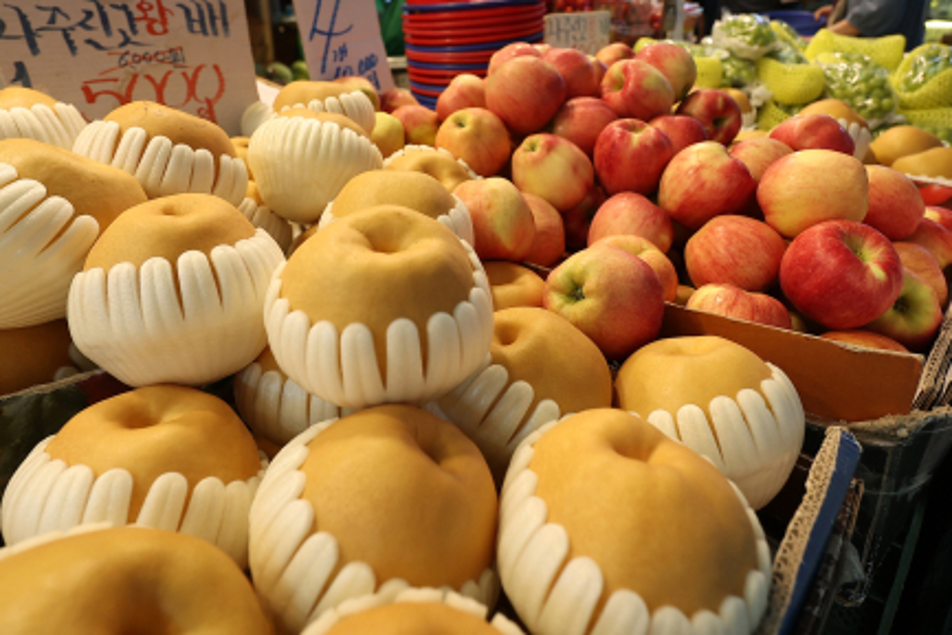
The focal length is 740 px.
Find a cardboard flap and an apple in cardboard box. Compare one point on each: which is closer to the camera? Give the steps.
Cardboard flap: at (816, 365), depth ≈ 43.0 cm
Apple in cardboard box: at (840, 273), depth ≈ 48.0 cm
Compare the depths: 43.0 < 48.0
Answer: cardboard flap
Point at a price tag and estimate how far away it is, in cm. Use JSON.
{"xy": [111, 34], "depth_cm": 65.8}
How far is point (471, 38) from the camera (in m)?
0.853
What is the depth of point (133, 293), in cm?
35.7
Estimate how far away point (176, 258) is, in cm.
36.8
